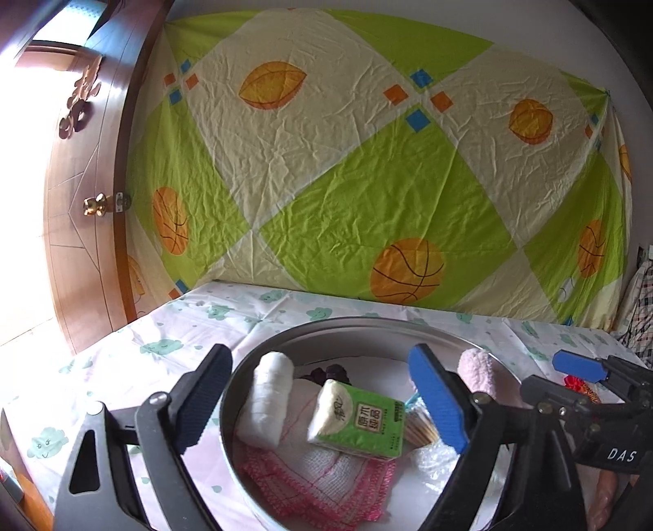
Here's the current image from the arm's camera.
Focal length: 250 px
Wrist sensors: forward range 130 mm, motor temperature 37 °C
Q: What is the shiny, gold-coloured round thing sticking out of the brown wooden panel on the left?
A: A door knob
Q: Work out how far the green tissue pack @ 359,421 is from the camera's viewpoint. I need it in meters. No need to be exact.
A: 0.15 m
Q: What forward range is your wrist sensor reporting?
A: My wrist sensor reports a forward range of 130 mm.
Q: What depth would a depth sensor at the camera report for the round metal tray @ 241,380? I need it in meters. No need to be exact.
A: 0.19 m
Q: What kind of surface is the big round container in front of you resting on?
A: It is resting on a white cloth with a green leafy print.
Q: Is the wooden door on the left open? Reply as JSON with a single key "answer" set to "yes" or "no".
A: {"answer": "yes"}
